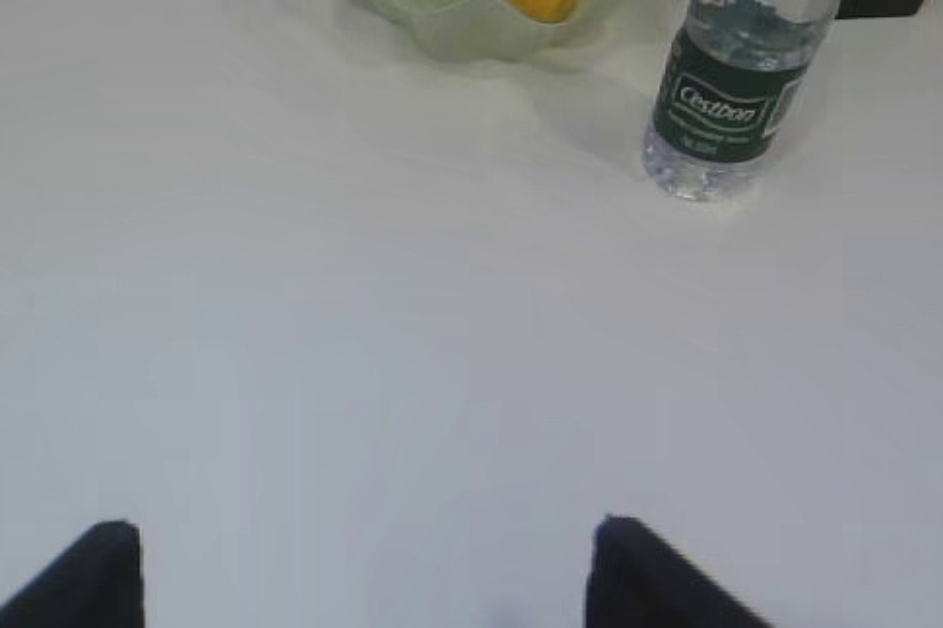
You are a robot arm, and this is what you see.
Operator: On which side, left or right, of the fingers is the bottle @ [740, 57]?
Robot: To line up with the bottle @ [740, 57], the gripper must shift right.
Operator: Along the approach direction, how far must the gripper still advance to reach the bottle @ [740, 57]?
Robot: The fingertips would draw even with the bottle @ [740, 57] after a forward move of 33.9 centimetres.
